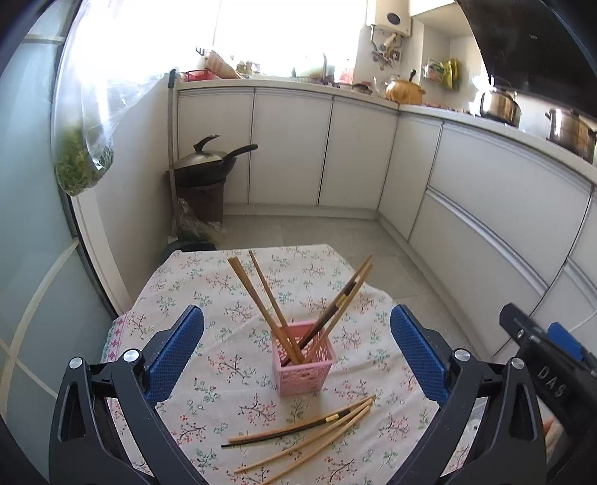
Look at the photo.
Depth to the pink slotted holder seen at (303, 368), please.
Estimated at 0.250m.
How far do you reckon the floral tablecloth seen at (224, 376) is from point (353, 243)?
They're about 1.011m apart.
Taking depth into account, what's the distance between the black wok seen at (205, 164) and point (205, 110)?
Best guess: 0.387m.
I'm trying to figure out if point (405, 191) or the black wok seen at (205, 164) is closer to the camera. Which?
The black wok seen at (205, 164) is closer to the camera.
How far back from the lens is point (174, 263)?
0.527m.
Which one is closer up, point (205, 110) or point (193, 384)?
Point (193, 384) is closest.
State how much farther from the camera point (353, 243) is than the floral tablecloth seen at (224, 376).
Looks like 0.896m.
